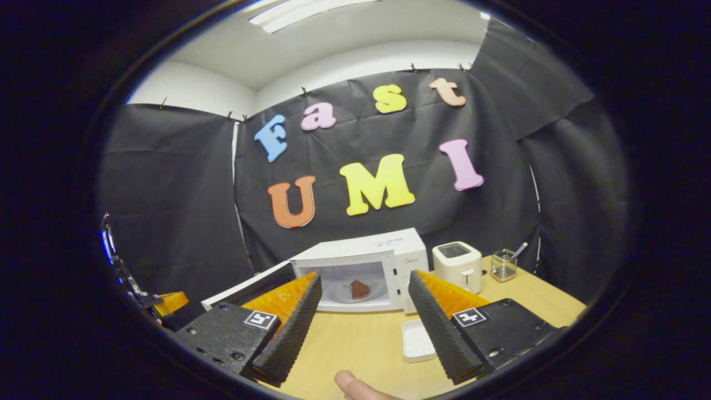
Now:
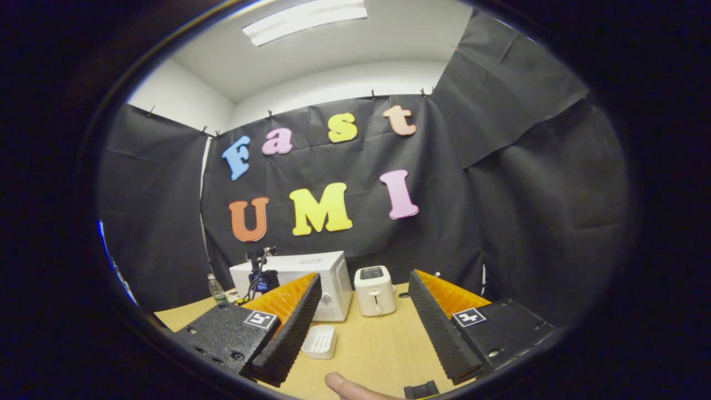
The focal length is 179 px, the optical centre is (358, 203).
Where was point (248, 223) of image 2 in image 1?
[292, 206]
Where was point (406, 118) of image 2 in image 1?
[453, 89]
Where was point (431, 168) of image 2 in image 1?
[487, 138]
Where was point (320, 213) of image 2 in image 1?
[377, 187]
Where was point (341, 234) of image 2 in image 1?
[403, 209]
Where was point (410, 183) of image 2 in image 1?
[471, 153]
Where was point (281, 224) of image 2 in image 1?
[332, 203]
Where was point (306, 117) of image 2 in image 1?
[347, 90]
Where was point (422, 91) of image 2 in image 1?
[460, 66]
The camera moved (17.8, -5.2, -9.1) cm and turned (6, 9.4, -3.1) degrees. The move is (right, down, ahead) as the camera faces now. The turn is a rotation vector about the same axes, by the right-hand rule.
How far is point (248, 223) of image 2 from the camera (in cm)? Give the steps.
Same point in image 1: (292, 206)
Lens distortion: too large to triangulate
Depth by eye ≈ 99.0 cm
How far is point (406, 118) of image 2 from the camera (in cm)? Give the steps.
Same point in image 1: (453, 89)
Lens distortion: too large to triangulate
Depth by eye ≈ 109.5 cm
